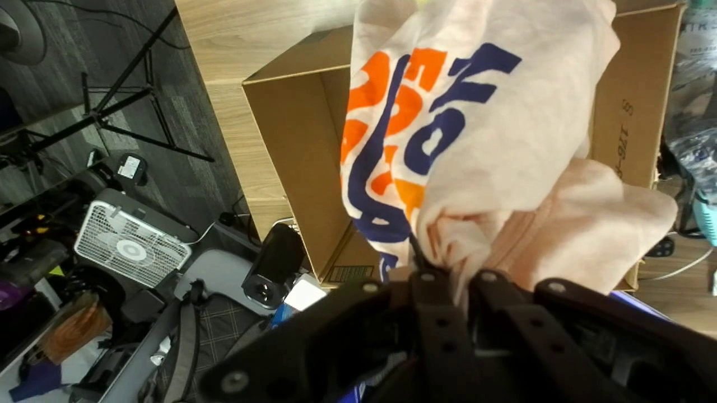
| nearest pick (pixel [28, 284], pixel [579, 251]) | Pixel [579, 251]. |
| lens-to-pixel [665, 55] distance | 0.40 m. |
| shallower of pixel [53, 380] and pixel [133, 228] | Pixel [133, 228]. |
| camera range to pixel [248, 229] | 2.07 m. |
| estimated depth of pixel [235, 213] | 2.05 m. |
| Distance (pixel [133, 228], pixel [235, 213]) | 0.54 m. |
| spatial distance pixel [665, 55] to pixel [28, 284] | 2.64 m. |
